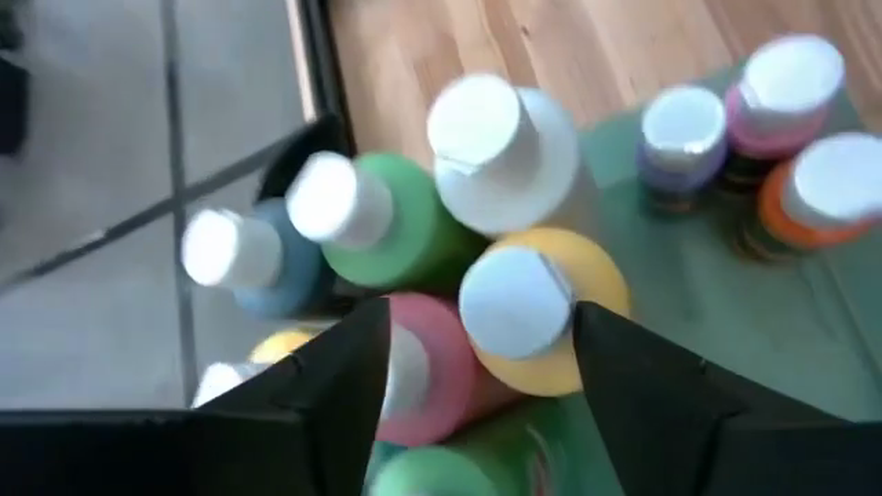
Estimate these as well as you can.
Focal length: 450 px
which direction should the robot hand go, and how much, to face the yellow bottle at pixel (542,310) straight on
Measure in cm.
Right 1.3 cm, up 0.6 cm.
